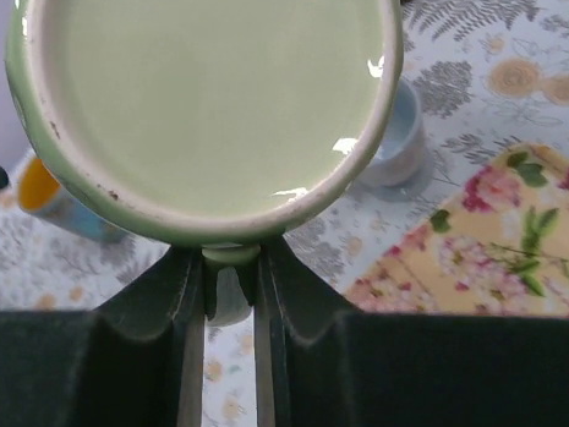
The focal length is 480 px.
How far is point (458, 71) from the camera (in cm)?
44.8
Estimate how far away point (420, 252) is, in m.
0.393
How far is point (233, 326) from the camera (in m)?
0.454
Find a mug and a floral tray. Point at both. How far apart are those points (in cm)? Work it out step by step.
Mug: pixel (203, 74), depth ≈ 9.3 cm
Floral tray: pixel (532, 239), depth ≈ 35.4 cm
Gap in the image plane ≈ 23.8 cm
Depth gap = 35.4 − 9.3 = 26.1 cm
Distance = √(gap in the image plane² + depth gap²) = √(23.8² + 26.1²) = 35.3 cm
